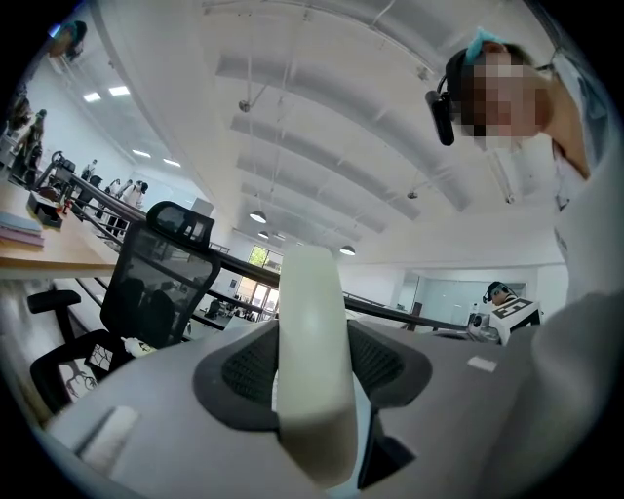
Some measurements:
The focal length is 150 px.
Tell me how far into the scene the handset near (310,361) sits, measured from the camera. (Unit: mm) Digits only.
77
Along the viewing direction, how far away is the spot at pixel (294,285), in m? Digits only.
0.103
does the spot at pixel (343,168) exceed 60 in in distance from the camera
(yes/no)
Yes.
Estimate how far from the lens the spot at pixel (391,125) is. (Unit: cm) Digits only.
175.9
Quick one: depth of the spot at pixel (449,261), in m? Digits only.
2.573
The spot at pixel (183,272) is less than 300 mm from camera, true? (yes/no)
No.
